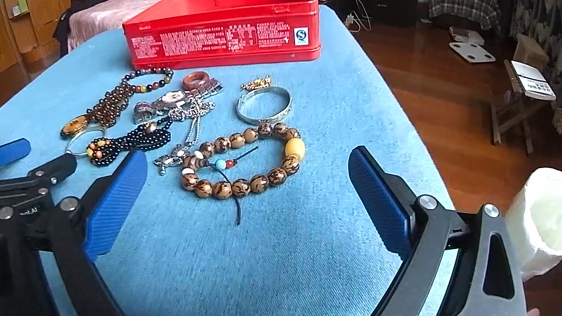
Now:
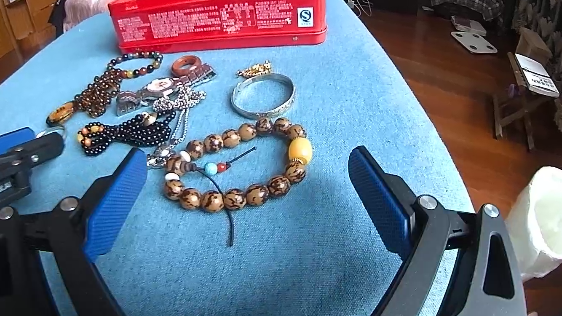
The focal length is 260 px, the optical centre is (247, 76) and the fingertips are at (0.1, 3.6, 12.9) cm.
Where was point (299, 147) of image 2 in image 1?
[293, 146]
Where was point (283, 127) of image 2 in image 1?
[281, 130]
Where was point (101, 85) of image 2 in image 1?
[111, 100]
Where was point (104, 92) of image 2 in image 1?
[114, 106]
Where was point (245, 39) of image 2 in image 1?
[248, 57]
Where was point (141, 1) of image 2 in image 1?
[154, 22]
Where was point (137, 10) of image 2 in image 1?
[150, 30]
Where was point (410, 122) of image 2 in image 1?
[392, 124]
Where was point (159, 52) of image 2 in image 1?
[169, 68]
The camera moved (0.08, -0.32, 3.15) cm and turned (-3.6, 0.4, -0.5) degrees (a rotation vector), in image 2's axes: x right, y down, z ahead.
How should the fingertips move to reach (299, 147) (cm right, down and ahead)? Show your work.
Same point in image 1: (293, 146)
Lens distortion: small
Corrected for the turn = (293, 146) rotated by (3.6, -0.4, 0.5) degrees = (290, 129)
Parallax in y = 129 − 147 = -18 px
Pixels from centre = 129 − 76 = 53 px
Depth = (focal length × move down − pixels from centre × move ahead) / parallax = (260 × (-0.32) − 53 × 3.15) / (-18) = (-83.2 − 166.95) / (-18) = -250.15 / (-18) = 13.9 cm
Right of the camera ≈ 2.8 cm
Down from the camera ≈ 4.0 cm
From the fingertips = (right, down, depth) − fingertips = (2.8, 4.0, 13.9) − (0.1, 3.6, 12.9) = (2.7, 0.4, 1.0) cm
Is that point where the fingertips would close? maybe
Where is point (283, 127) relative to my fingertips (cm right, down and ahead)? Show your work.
Same point in image 1: (281, 130)
Lens distortion: too large to triangulate
Depth ≈ 15.0 cm
Right of the camera = (x − centre x) × depth / focal length = (283 − 247) × 15.0 / 260 = 2.1 cm
Down from the camera = (y − centre y) × depth / focal length = (127 − 76) × 15.0 / 260 = 2.9 cm
From the fingertips = (right, down, depth) − fingertips = (2.1, 2.9, 15.0) − (0.1, 3.6, 12.9) = (2.0, -0.7, 2.1) cm
Is that point where the fingertips would close? no
